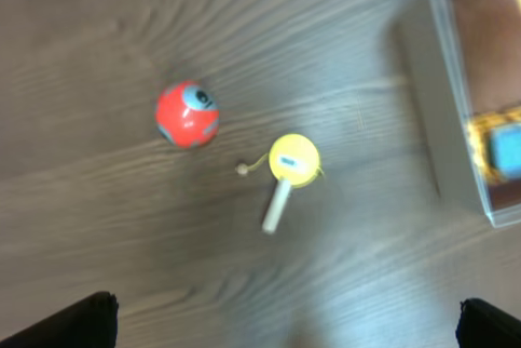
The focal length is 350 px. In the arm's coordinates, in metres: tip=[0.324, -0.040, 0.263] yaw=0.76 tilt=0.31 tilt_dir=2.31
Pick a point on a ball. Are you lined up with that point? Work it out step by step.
Ball: pixel (186, 109)
Where the gripper would land: (287, 183)
Offset right in the image: about -0.087 m
Offset up in the image: about 0.069 m
Image right, in the arm's axes = (cos(yaw), sin(yaw)) = (cos(0.76), sin(0.76)) = (0.725, 0.689)
Image up, in the arm's axes = (-sin(yaw), cos(yaw)) = (-0.689, 0.725)
Move = offset right * image right + offset up * image up = -0.087 * (0.725, 0.689) + 0.069 * (-0.689, 0.725) = (-0.111, -0.010) m
New position = tip + move = (0.324, -0.040) + (-0.111, -0.010) = (0.213, -0.050) m
Distance to move = sqrt((-0.111)^2 + (-0.010)^2) = 0.111 m
Lined up (within 0.02 m)? 0.111 >= 0.02, so no
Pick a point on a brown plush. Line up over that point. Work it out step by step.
Brown plush: pixel (495, 27)
Where the gripper would land: (287, 183)
Offset right in the image: about 0.155 m
Offset up in the image: about 0.130 m
Image right, in the arm's axes = (cos(yaw), sin(yaw)) = (cos(0.76), sin(0.76)) = (0.725, 0.689)
Image up, in the arm's axes = (-sin(yaw), cos(yaw)) = (-0.689, 0.725)
Move = offset right * image right + offset up * image up = 0.155 * (0.725, 0.689) + 0.130 * (-0.689, 0.725) = (0.023, 0.201) m
New position = tip + move = (0.324, -0.040) + (0.023, 0.201) = (0.347, 0.161) m
Distance to move = sqrt(0.023^2 + 0.201^2) = 0.202 m
Lined up to begin with (within 0.02 m)? 0.202 >= 0.02, so no
